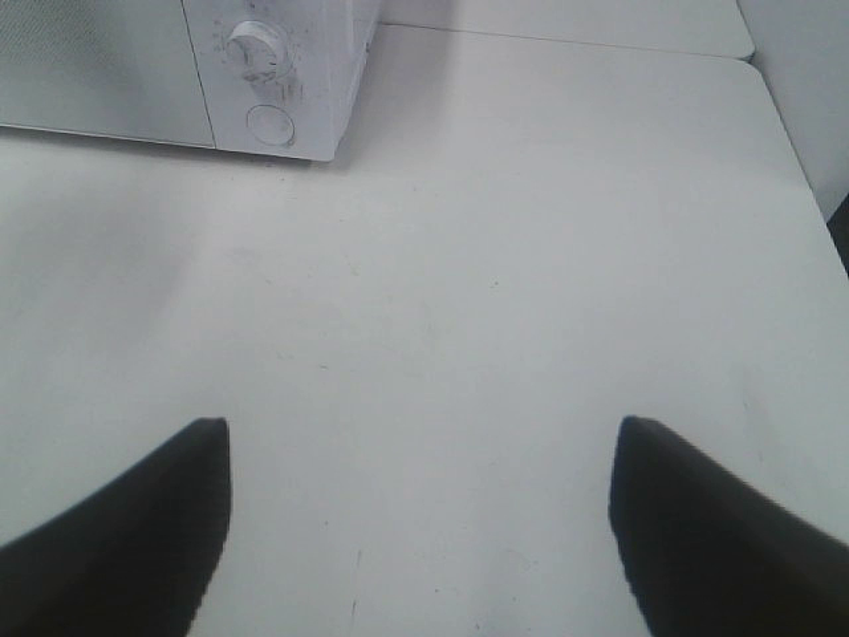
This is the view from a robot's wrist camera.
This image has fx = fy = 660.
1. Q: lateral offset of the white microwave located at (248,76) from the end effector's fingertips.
109 mm to the left.
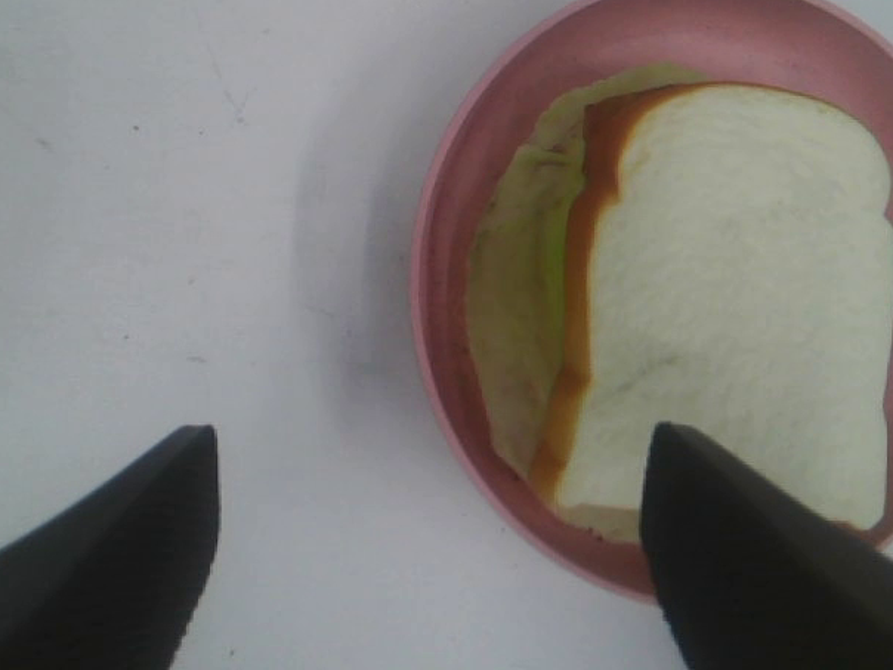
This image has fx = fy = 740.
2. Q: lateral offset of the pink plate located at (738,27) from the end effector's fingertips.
110 mm to the right.
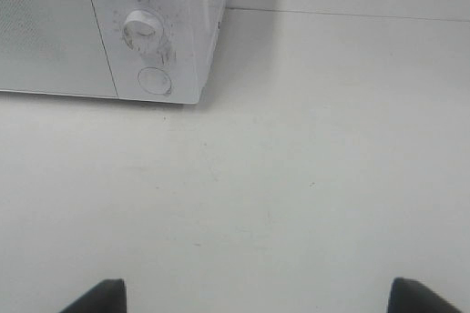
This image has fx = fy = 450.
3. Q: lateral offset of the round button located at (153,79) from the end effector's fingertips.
104 mm to the left.
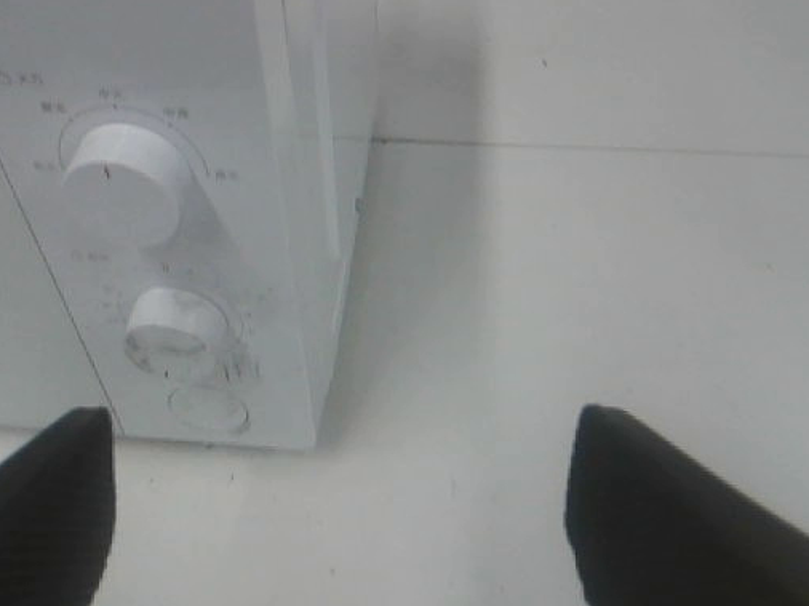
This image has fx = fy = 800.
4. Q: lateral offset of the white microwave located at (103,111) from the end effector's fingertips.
70 mm to the left.
